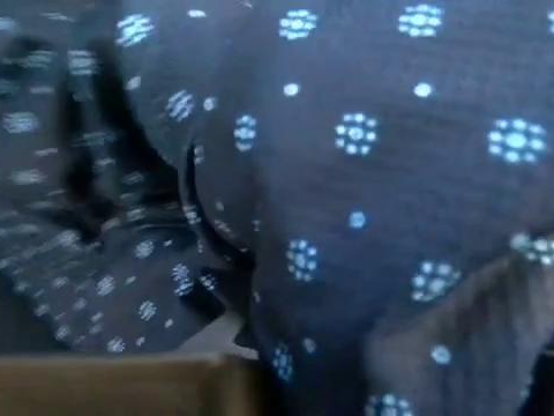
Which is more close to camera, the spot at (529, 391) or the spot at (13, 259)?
the spot at (529, 391)
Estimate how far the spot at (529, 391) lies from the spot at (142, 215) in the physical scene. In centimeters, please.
15.0cm
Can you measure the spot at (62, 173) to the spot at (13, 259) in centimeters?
4.9cm
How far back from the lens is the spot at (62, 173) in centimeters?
16.3cm
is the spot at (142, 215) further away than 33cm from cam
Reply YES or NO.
NO
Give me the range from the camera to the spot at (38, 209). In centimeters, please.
16.8cm
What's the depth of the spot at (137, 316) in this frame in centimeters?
15.3cm
